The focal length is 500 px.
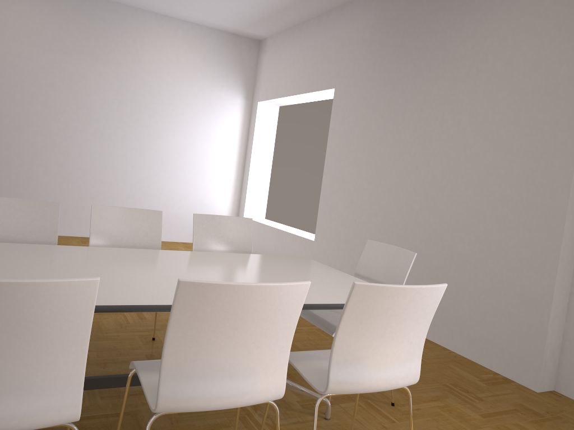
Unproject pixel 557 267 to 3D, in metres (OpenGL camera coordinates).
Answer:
(1.88, -0.44, -3.46)

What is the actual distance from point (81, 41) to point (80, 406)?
22.2ft

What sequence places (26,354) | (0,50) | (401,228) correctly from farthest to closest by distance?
(0,50) > (401,228) > (26,354)

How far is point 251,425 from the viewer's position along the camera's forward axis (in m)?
2.53

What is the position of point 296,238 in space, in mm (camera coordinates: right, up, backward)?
(132, -454, -6702)

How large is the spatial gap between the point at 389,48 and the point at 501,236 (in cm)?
246

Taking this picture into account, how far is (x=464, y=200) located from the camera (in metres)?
4.23

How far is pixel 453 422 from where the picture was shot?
9.40 feet

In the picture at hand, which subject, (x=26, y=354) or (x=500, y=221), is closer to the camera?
(x=26, y=354)

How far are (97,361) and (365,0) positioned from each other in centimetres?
478

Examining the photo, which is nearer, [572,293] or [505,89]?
[572,293]

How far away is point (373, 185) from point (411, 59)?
134 cm

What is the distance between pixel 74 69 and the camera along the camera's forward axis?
23.4ft

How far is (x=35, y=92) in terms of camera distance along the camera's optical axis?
6.93 meters

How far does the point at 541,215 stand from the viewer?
360cm

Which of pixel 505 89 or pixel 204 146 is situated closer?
pixel 505 89

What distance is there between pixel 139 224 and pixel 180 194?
183 inches

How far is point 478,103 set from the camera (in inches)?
165

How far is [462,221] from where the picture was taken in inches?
167

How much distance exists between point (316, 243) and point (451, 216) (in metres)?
2.22

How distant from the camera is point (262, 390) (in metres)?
1.76

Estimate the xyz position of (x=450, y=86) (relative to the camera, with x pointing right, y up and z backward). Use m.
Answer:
(1.48, 1.07, -4.49)

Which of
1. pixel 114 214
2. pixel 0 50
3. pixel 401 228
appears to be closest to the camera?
pixel 114 214
